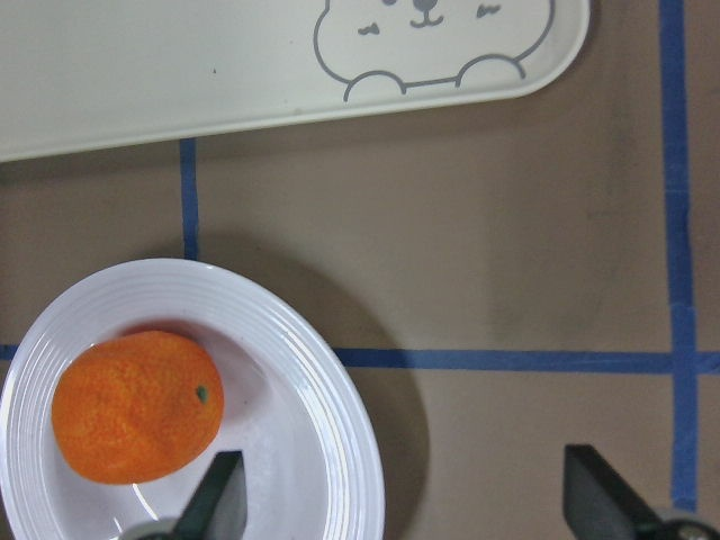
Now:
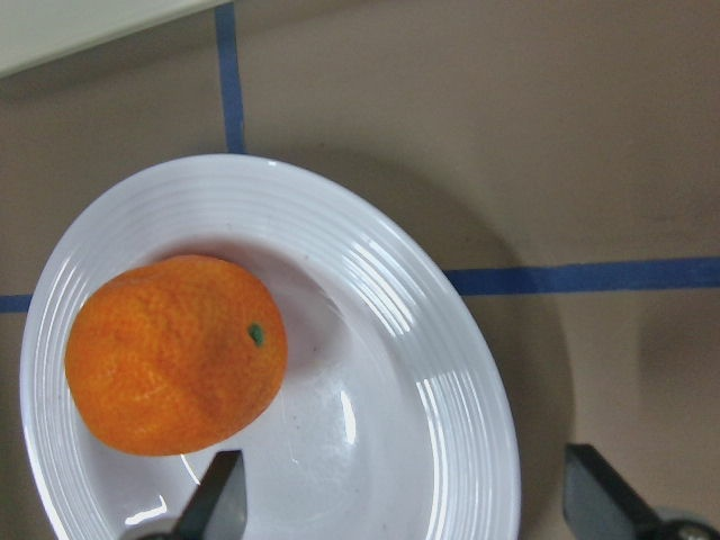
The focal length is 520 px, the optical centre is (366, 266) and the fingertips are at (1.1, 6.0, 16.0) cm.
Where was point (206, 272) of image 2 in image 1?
[166, 349]
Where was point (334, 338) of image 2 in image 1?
[261, 394]
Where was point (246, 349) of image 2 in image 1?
[194, 405]
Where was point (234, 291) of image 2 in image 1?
[187, 363]
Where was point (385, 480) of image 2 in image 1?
[295, 503]
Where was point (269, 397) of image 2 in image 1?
[209, 440]
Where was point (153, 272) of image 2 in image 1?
[126, 347]
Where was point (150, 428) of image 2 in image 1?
[119, 464]
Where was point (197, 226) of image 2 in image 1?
[158, 309]
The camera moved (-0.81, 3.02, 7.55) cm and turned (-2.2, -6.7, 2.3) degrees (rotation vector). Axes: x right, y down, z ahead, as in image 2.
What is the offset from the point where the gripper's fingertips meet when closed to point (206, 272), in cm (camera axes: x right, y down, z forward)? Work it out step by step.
Match in image 1: (166, 349)
Lens distortion: small
Without the rotation = (166, 349) rotated by (2.2, 6.7, -2.3) degrees = (237, 332)
Shift in y = 332 − 272 = 60 px
Pixels from centre = 332 − 266 = 66 px
Depth = (focal length × move down − pixels from centre × move ahead) ÷ shift = (520 × 3.02 − 66 × 7.55) ÷ 60 = (1570.4 − 498.3) ÷ 60 = 1072.1 ÷ 60 = 17.9 cm
Right of the camera = (x − centre x) × depth ÷ focal length = (206 − 366) × 17.9 ÷ 520 = -5.5 cm
Down from the camera = (y − centre y) × depth ÷ focal length = (272 − 266) × 17.9 ÷ 520 = 0.2 cm
From the fingertips = (right, down, depth) − fingertips = (-5.5, 0.2, 17.9) − (1.1, 6.0, 16.0) = (-6.6, -5.8, 1.9) cm
Between the fingers? no
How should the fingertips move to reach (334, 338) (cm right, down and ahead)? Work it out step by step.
Match in image 1: (261, 394)
Lens distortion: small
Without the rotation = (261, 394) rotated by (2.2, 6.7, -2.3) degrees = (328, 374)
Shift in y = 374 − 338 = 36 px
Pixels from centre = 374 − 266 = 108 px
Depth = (focal length × move down − pixels from centre × move ahead) ÷ shift = (520 × 3.02 − 108 × 7.55) ÷ 36 = (1570.4 − 815.4) ÷ 36 = 755 ÷ 36 = 21.0 cm
Right of the camera = (x − centre x) × depth ÷ focal length = (334 − 366) × 21.0 ÷ 520 = -1.3 cm
Down from the camera = (y − centre y) × depth ÷ focal length = (338 − 266) × 21.0 ÷ 520 = 2.9 cm
From the fingertips = (right, down, depth) − fingertips = (-1.3, 2.9, 21.0) − (1.1, 6.0, 16.0) = (-2.4, -3.1, 5.0) cm
Between the fingers? no
